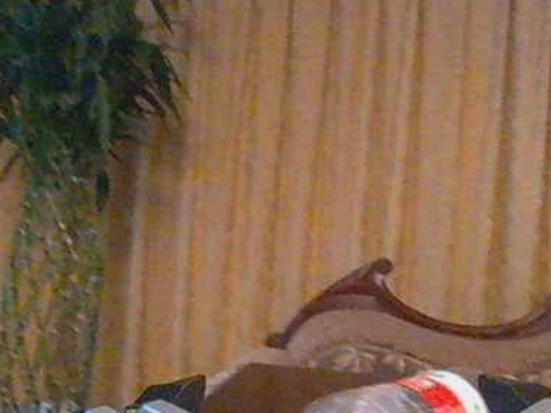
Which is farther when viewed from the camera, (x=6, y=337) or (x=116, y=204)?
(x=116, y=204)

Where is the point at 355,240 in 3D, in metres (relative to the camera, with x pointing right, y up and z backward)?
(0.317, -0.137, -2.258)

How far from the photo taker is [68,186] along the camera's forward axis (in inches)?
71.53

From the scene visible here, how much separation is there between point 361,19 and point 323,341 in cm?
133.3

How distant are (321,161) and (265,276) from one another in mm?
514

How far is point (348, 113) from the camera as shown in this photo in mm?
2305

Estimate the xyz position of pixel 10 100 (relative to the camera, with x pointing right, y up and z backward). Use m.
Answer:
(-0.770, 0.307, -1.764)

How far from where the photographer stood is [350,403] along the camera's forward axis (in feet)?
0.966

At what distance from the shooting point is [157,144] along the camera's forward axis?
2450 millimetres

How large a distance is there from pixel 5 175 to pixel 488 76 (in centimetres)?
176.4

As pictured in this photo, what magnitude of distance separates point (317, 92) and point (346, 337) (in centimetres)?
109.5

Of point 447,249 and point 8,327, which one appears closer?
point 8,327

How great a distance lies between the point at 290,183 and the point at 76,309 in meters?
0.953

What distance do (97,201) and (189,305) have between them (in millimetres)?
630

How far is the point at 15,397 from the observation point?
5.980 ft

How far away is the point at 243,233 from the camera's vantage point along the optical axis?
2.379m

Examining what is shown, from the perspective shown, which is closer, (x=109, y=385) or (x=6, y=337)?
(x=6, y=337)

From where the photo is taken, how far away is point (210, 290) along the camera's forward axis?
2.389 m

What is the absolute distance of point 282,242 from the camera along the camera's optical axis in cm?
234.7

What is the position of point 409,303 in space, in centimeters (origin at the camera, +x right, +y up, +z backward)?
(52.2, -37.9, -219.2)

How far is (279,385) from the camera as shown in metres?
0.544
